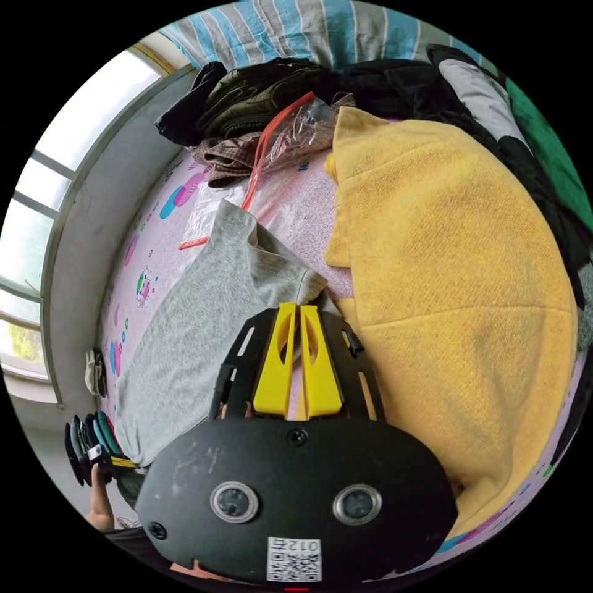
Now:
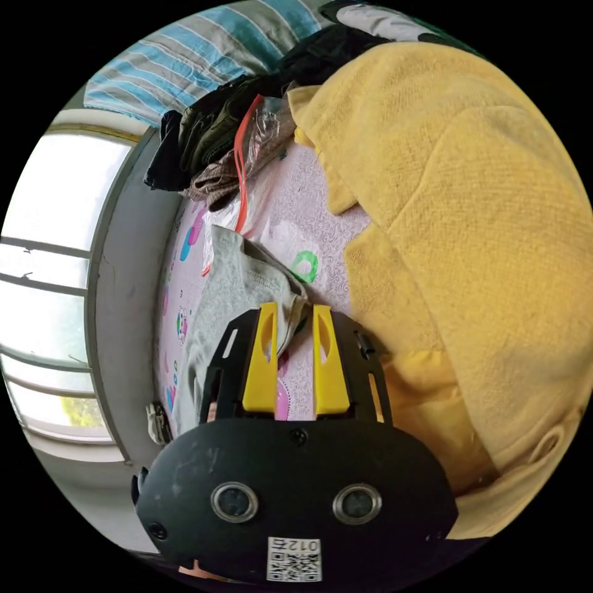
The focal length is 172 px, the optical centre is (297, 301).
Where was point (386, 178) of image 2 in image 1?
[381, 295]
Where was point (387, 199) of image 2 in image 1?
[373, 308]
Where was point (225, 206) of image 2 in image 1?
[226, 188]
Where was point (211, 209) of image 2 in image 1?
[210, 183]
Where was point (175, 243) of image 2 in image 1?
[159, 193]
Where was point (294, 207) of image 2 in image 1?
[294, 233]
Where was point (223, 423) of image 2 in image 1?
on the gripper
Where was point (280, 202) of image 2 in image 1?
[282, 219]
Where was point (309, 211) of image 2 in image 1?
[305, 246]
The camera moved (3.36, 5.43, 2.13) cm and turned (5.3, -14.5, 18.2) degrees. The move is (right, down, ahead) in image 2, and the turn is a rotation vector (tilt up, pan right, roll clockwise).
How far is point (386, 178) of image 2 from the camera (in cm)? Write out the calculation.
Match in image 1: (381, 295)
Lens distortion: too large to triangulate
Depth by eye ≈ 8.0 cm
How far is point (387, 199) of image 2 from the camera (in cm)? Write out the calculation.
Match in image 1: (373, 308)
Lens distortion: too large to triangulate
Depth by eye ≈ 8.5 cm
